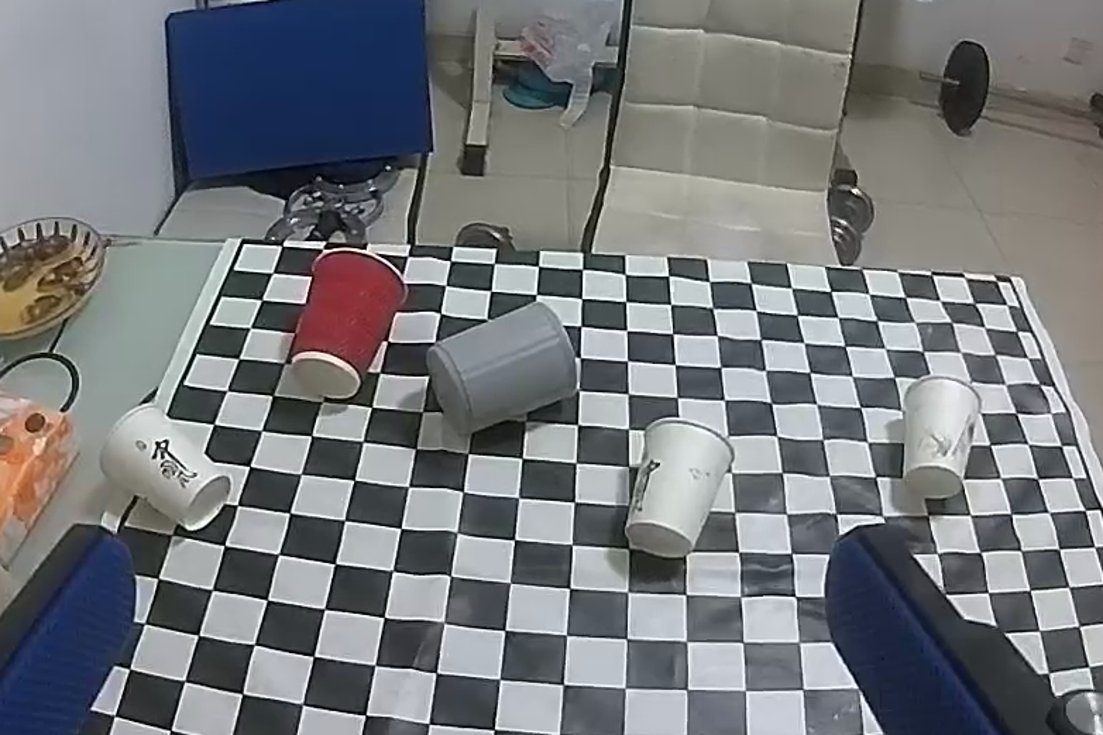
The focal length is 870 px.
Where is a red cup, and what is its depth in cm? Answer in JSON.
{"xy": [344, 322], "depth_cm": 69.5}
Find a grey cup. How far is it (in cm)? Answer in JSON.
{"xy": [501, 366], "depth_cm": 65.3}
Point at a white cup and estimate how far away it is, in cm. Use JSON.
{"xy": [165, 463], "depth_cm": 59.2}
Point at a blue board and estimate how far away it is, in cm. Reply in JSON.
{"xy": [302, 92], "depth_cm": 137.6}
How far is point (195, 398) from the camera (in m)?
0.706
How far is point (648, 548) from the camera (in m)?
0.594
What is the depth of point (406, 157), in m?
1.453
